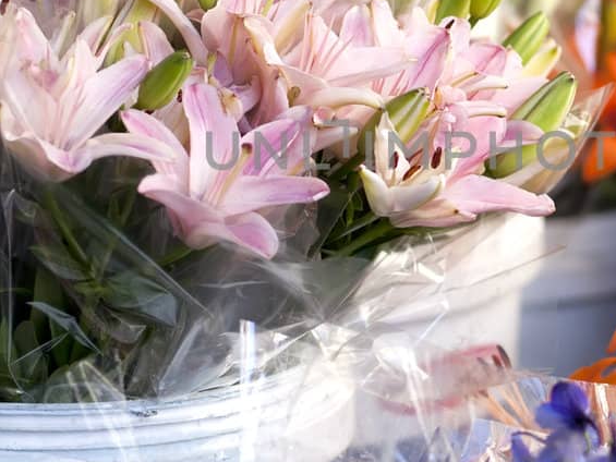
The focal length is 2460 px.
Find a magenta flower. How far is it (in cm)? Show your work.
Pixel: (222, 169)
Edges: (118, 134), (315, 201)
Apparent size = √((315 − 118)² + (201 − 134)²) = 208 px
Physical size ≈ 10.0 cm
Depth = focal length × physical size ÷ apparent size = 2460 × 10.0 ÷ 208 = 118.3 cm
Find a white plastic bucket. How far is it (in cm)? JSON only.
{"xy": [39, 461], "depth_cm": 124.1}
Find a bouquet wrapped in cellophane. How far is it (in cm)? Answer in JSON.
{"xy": [83, 116], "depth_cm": 118.2}
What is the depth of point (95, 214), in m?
1.207
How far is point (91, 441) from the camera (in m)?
1.245
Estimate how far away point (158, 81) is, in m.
1.189
